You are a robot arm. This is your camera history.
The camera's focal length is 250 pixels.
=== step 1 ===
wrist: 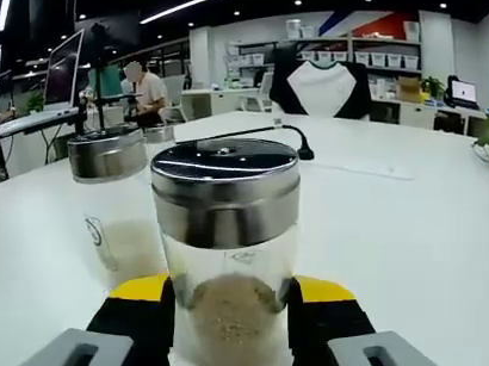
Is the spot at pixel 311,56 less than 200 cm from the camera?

No.

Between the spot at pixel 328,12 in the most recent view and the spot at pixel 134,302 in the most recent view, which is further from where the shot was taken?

The spot at pixel 328,12 in the most recent view.

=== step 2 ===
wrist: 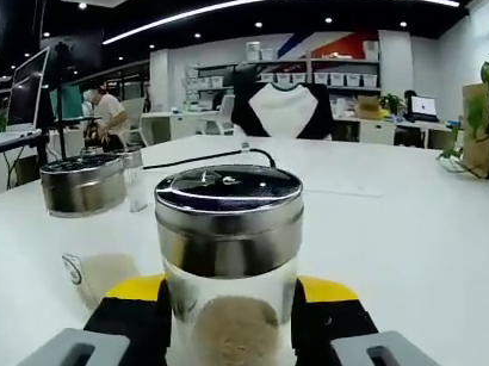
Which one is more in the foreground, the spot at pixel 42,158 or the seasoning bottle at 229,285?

The seasoning bottle at 229,285.

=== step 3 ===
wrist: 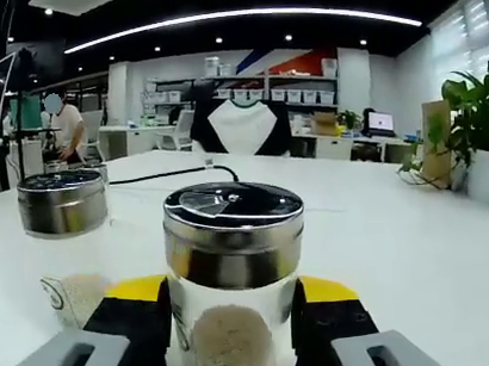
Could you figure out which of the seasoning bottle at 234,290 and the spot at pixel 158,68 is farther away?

The spot at pixel 158,68.

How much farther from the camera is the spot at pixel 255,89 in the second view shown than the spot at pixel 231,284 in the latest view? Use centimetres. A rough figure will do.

106 cm.

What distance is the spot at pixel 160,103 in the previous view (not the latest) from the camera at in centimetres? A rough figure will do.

575 cm.

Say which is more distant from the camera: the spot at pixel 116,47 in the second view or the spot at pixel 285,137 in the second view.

The spot at pixel 116,47 in the second view.

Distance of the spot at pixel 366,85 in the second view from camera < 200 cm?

No.

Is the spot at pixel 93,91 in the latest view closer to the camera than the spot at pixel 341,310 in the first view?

No.

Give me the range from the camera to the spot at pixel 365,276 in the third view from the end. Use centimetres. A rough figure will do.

18 cm.

